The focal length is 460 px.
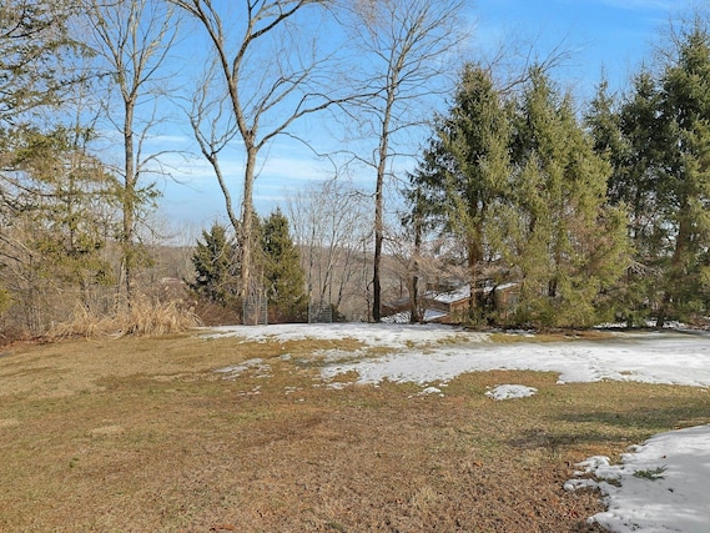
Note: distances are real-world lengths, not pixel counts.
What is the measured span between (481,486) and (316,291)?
34091 mm

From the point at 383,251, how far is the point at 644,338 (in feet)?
22.7

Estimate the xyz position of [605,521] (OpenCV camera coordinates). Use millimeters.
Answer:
(1263, 1281, 2268)

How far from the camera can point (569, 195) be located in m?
9.47

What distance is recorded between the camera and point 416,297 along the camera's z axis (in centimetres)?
1286

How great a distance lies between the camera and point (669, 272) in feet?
32.4

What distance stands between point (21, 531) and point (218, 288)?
42.9 ft

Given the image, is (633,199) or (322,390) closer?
(322,390)

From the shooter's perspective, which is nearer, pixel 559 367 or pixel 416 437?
pixel 416 437

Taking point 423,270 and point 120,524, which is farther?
point 423,270

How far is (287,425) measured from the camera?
432cm

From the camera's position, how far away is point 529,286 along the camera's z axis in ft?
30.9

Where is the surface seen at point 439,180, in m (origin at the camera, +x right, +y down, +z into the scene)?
(2.15, -2.17, 11.50)

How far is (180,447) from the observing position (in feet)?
12.5

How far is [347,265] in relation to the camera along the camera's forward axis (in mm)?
32506

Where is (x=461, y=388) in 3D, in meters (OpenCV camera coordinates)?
(1.27, 1.46, 5.44)

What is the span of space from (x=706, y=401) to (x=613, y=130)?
26.7ft

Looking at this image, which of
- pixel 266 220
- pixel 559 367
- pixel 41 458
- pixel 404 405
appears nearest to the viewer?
pixel 41 458

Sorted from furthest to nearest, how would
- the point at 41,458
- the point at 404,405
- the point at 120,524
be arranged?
1. the point at 404,405
2. the point at 41,458
3. the point at 120,524

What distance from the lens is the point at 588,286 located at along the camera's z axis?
9238mm

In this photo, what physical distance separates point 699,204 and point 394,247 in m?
7.03

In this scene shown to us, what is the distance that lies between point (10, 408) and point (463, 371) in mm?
5524

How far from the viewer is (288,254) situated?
90.3ft
